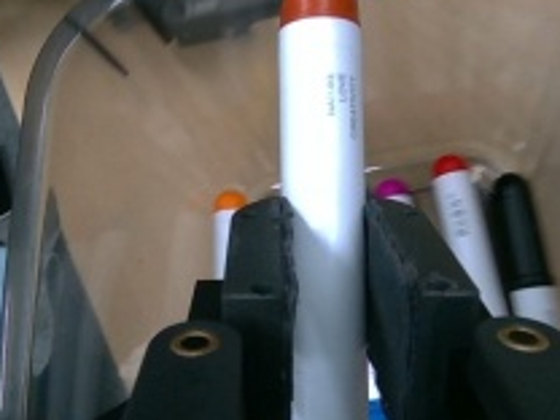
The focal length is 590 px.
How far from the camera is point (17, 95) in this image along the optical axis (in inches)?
13.29

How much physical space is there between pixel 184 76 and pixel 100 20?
0.038 m

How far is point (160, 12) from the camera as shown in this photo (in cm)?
17.2

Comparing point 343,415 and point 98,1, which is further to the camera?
point 98,1

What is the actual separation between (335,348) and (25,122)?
118 mm

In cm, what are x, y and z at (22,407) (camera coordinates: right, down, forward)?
(-6.0, 4.6, 13.7)

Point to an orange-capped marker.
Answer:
(321, 192)

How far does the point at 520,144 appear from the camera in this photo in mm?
245

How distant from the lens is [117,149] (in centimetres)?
19.4

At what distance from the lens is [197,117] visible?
0.222m

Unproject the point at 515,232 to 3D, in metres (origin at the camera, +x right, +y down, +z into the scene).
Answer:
(0.089, 0.009, 0.223)

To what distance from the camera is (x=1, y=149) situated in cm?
108.6

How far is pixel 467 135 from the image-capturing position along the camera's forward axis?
0.838 ft

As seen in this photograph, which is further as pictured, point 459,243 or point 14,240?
point 459,243

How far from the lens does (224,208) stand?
24.2 centimetres

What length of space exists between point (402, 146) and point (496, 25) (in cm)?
8.9

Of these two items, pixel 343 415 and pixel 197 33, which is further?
pixel 197 33

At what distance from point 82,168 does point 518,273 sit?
0.159m
